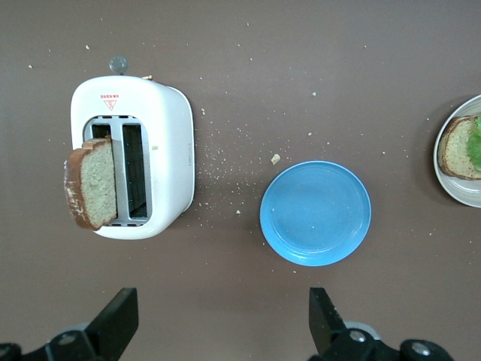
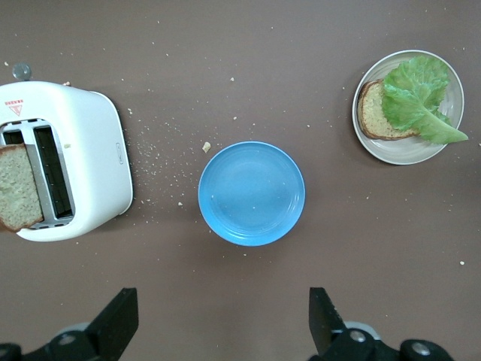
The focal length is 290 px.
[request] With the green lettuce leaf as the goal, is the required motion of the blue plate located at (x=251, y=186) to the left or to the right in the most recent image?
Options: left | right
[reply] right
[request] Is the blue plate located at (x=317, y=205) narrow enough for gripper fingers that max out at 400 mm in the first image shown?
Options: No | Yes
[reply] Yes
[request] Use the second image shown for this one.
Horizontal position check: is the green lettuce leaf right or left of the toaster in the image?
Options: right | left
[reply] right
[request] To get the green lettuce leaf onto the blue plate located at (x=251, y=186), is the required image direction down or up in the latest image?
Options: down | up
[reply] down
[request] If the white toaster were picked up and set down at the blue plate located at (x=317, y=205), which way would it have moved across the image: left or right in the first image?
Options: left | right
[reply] right
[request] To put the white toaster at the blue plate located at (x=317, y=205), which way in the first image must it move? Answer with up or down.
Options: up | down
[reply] down
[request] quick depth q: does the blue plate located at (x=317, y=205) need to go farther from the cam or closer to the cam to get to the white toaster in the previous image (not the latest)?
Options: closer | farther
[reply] closer
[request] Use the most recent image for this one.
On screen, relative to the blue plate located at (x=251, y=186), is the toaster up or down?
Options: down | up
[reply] up
